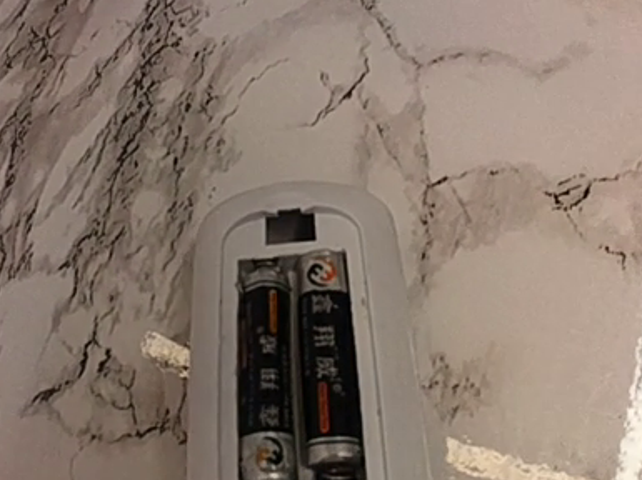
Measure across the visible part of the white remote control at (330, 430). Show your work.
True span ≈ 4.1 cm
Edges: (188, 437), (422, 427)
Apparent span = √((422 − 188)² + (437 − 427)²) = 234 px
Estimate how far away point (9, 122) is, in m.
0.180
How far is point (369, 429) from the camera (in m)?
0.093
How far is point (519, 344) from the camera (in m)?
0.128
